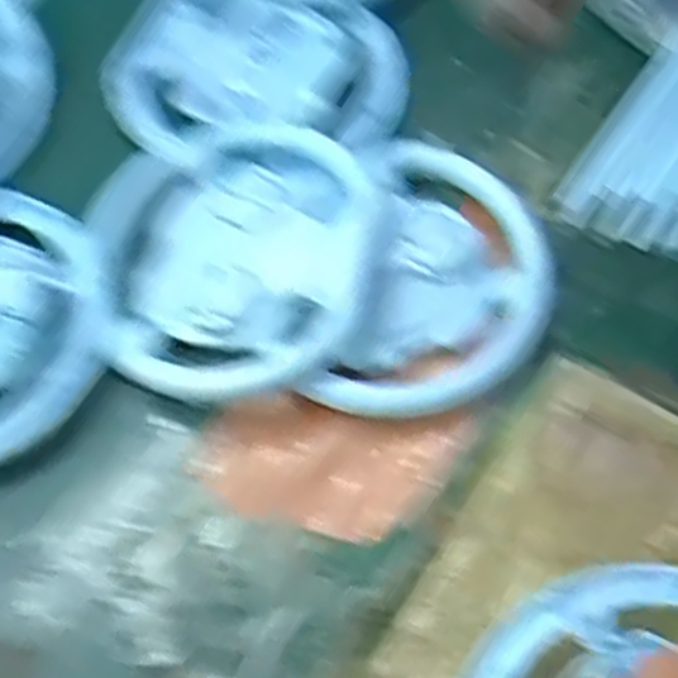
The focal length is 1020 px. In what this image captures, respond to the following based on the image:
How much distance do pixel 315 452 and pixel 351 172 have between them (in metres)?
0.099

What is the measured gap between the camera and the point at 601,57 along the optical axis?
1.341 ft

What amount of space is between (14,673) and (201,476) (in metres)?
0.079

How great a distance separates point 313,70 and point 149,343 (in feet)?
0.430

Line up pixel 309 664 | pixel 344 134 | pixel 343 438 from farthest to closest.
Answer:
pixel 344 134 → pixel 343 438 → pixel 309 664

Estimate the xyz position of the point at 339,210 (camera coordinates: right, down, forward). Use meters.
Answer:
(0.000, -0.044, 0.351)

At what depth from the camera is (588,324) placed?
1.154 ft

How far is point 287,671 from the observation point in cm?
29.7

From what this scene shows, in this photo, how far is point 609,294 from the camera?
14.02 inches

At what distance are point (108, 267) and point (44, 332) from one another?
31 mm

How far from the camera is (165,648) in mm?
298

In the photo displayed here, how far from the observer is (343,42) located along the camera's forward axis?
0.400 metres

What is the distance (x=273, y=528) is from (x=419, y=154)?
145 millimetres

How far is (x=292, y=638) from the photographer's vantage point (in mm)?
301

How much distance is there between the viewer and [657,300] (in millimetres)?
354

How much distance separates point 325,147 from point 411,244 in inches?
1.84

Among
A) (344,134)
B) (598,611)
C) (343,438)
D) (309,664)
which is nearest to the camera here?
(598,611)

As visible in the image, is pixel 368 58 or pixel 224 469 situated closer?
pixel 224 469

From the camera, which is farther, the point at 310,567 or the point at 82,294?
the point at 82,294

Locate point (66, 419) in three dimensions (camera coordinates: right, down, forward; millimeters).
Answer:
(-86, 25, 323)

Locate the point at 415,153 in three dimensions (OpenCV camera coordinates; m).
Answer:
(0.028, -0.068, 0.370)

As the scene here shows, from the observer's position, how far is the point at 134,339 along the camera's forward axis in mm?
335

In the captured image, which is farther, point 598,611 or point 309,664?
point 309,664
